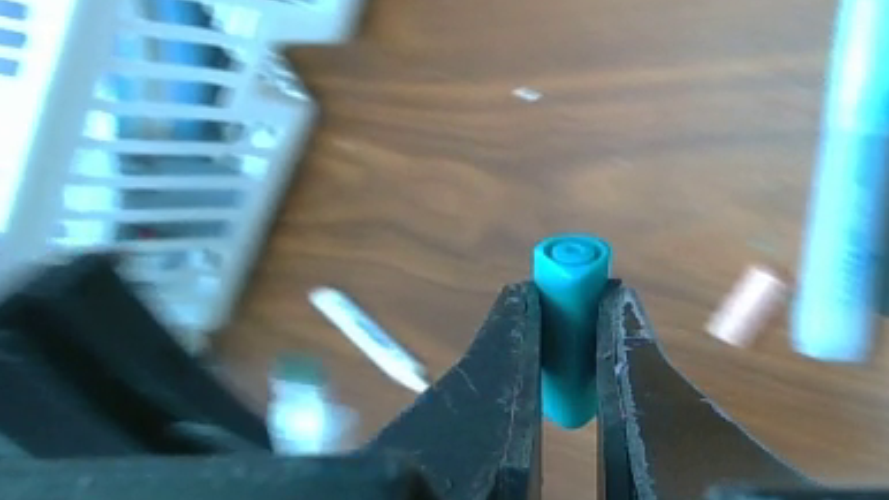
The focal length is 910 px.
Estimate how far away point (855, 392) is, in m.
0.29
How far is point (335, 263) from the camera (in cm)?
51.4
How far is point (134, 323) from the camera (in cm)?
24.2
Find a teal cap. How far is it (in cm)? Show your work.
Pixel: (567, 298)
Endpoints: (572, 236), (572, 429)
Span in the image = 429 − 236 = 193 px
Physical span ≈ 3.1 cm
Depth = focal length × physical span / span in the image = 910 × 3.1 / 193 = 14.6 cm
